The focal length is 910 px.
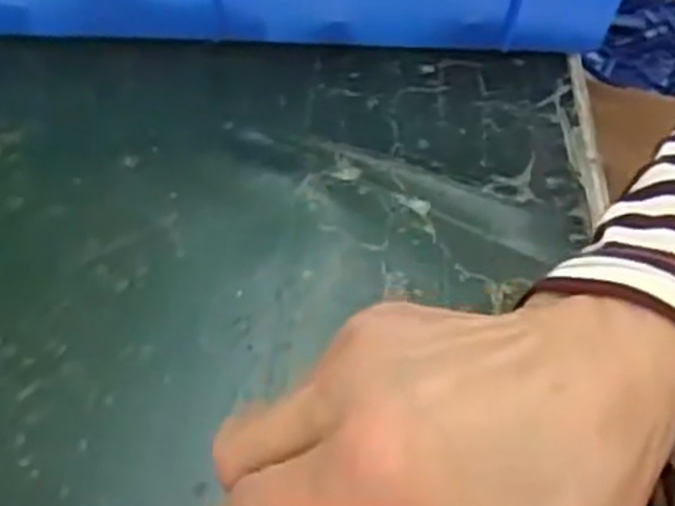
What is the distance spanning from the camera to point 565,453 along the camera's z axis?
21.7 cm

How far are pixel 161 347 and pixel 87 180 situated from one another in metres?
0.096

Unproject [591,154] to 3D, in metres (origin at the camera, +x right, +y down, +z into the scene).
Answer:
(0.122, -0.048, 0.441)

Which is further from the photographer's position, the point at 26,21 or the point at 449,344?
the point at 26,21

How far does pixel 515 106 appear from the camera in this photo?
45.8 cm

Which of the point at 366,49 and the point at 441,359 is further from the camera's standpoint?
the point at 366,49

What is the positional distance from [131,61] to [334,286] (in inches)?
6.53

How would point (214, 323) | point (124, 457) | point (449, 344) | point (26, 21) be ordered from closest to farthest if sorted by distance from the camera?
point (449, 344)
point (124, 457)
point (214, 323)
point (26, 21)

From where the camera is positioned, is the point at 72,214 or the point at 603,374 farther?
the point at 72,214

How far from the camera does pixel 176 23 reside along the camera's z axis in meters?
0.457

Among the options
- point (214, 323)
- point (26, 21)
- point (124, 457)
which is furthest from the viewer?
point (26, 21)

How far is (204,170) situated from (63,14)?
120mm

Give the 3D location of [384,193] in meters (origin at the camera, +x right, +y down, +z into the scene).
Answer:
(0.021, -0.027, 0.416)

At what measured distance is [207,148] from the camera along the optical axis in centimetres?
42.7

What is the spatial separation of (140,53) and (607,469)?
326mm

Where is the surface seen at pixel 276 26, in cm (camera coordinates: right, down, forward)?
(-3.1, -11.6, 45.7)

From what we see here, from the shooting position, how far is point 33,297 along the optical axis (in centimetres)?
36.7

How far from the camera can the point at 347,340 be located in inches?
9.57

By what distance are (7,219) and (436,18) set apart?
0.228 m

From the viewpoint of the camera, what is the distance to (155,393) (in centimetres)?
34.8

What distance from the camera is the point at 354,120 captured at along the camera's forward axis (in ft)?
1.454

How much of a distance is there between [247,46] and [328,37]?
43 millimetres

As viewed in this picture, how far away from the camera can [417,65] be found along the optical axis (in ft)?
1.541
